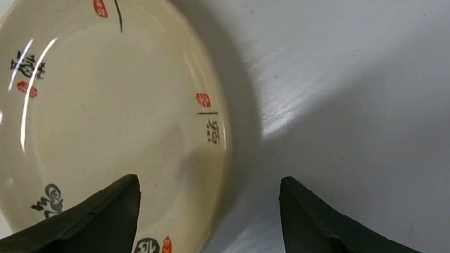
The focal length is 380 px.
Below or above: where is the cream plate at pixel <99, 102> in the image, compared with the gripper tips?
In the image, the cream plate at pixel <99, 102> is above the gripper tips.
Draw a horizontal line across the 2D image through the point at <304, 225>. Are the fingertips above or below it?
The fingertips appear above the point at <304, 225> in the 2D image.
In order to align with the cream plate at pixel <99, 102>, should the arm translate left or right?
Left for the cream plate at pixel <99, 102>.
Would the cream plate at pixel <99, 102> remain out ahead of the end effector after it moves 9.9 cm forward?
No.
